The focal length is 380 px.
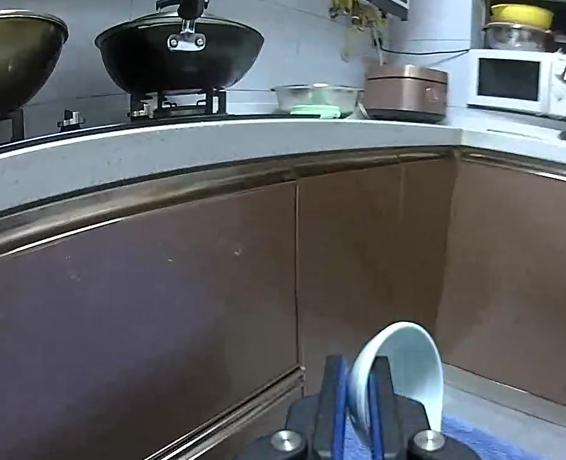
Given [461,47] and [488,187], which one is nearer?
[488,187]

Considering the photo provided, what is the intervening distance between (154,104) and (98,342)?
1.610 ft

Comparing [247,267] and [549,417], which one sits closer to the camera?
[247,267]

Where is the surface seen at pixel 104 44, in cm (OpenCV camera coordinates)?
(-33.2, -32.9, 56.6)

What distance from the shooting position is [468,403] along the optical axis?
97.9cm

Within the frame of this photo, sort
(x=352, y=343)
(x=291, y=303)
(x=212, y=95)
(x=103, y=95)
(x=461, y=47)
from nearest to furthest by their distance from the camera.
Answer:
(x=291, y=303)
(x=212, y=95)
(x=352, y=343)
(x=103, y=95)
(x=461, y=47)

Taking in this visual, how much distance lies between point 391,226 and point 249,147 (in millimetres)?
399

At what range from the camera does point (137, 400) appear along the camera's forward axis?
38.9 centimetres

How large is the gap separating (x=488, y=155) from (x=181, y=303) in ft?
2.701

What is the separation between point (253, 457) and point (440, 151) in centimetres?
88.2

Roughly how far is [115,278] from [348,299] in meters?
0.438

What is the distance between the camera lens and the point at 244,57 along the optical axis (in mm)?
650

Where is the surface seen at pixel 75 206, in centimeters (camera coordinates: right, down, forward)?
(-19.2, -2.5, 31.2)

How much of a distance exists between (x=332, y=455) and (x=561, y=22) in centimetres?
178.1

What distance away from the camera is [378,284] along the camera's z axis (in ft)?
2.452

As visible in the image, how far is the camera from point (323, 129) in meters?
0.517

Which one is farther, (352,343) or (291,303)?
(352,343)

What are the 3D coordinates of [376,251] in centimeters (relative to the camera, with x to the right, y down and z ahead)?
(18.0, 4.0, 71.4)

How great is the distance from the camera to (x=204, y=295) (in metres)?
0.442

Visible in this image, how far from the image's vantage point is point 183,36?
1.735 ft

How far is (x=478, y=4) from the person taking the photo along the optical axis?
125.4 cm

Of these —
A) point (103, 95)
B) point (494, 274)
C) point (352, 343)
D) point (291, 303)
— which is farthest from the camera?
point (494, 274)

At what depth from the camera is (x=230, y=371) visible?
1.621 ft
